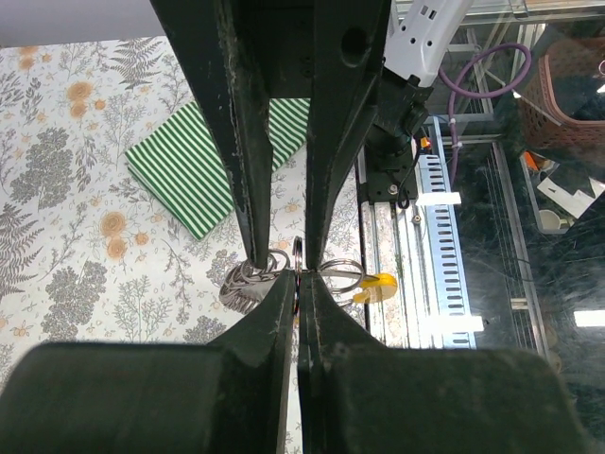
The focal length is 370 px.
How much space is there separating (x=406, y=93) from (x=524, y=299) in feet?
0.994

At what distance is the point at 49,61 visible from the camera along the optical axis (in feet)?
2.237

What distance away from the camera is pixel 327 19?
97 millimetres

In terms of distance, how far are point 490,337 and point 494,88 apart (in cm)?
39.8

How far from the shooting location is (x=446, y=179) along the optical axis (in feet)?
1.767

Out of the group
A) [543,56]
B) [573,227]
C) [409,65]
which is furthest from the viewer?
[543,56]

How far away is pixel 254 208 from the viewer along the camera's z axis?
0.135 m

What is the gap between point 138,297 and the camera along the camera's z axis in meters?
0.508

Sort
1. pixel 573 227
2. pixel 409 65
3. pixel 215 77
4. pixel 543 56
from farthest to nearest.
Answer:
pixel 543 56 > pixel 573 227 > pixel 409 65 > pixel 215 77

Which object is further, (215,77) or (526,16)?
(526,16)

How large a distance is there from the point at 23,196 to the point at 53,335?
23.9cm

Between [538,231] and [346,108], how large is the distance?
1.642 feet

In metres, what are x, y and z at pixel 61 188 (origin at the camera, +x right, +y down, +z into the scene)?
(-0.387, -0.069, 0.580)

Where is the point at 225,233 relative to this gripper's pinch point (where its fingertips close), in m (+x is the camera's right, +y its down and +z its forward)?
(-0.111, -0.017, 0.383)

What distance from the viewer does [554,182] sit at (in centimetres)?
52.6

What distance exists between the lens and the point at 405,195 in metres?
0.525

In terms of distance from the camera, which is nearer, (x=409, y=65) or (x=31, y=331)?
(x=409, y=65)

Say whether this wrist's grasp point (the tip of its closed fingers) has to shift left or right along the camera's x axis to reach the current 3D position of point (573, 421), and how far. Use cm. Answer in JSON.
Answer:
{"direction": "right", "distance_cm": 2.6}

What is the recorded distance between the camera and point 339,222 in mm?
527

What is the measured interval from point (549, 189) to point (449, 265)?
192 mm

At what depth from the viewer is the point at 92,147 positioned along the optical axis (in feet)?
1.982

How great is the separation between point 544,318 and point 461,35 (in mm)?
494

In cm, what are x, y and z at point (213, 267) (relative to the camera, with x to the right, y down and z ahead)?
(-12.8, 4.9, 51.6)

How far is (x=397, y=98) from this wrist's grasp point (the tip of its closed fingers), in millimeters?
345

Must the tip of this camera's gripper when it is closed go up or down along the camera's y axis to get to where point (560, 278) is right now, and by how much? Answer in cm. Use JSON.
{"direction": "down", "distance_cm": 4.3}

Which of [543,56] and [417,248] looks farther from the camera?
[543,56]

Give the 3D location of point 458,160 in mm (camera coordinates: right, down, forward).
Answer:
(230, -108, 550)
